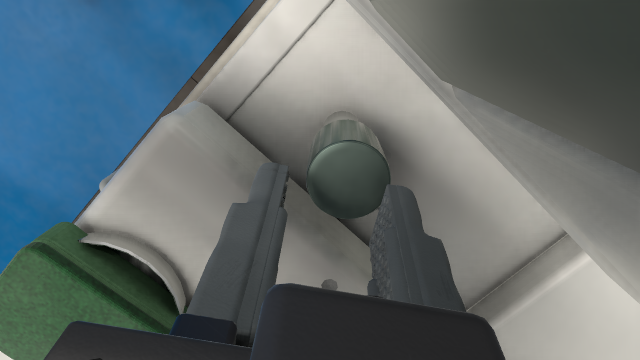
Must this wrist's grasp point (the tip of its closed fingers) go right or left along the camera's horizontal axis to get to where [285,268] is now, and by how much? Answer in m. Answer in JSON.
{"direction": "left", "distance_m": 0.023}

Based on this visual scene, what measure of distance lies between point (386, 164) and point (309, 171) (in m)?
0.031

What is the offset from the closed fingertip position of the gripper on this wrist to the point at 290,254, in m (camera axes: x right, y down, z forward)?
(-0.020, 0.031, 0.067)

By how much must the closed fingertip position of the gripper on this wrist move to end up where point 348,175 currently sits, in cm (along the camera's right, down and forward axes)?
(0.7, -1.2, 1.2)

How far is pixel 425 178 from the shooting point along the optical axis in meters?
0.266

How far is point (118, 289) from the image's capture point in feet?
0.667

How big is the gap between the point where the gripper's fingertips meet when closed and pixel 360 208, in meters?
0.021

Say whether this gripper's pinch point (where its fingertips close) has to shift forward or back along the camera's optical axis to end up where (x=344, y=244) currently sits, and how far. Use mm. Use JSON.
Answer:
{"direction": "forward", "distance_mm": 84}

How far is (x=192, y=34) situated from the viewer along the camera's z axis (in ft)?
4.582

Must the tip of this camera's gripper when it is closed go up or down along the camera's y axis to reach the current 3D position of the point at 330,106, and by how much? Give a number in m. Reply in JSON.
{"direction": "up", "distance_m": 0.054}

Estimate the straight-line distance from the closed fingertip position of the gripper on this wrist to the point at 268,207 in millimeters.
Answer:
39

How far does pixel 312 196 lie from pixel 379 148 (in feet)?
0.118

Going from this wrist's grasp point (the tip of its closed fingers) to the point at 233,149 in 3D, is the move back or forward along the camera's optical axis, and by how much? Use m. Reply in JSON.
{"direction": "forward", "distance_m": 0.064}

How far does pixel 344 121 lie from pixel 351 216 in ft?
0.162

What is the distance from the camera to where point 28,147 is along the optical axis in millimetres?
1546

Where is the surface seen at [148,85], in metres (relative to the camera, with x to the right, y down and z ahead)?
(-0.604, -0.333, 1.458)

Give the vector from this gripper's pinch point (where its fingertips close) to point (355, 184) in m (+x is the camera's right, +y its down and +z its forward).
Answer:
(0.010, -0.008, 0.013)

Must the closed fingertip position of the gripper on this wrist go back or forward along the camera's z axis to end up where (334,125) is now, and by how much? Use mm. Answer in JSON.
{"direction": "forward", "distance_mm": 34}

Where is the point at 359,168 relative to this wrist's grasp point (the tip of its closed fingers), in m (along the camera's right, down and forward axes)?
(0.012, -0.014, 0.011)

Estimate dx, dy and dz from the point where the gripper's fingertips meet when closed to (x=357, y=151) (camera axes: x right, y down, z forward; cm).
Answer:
(1.1, -2.1, 0.8)
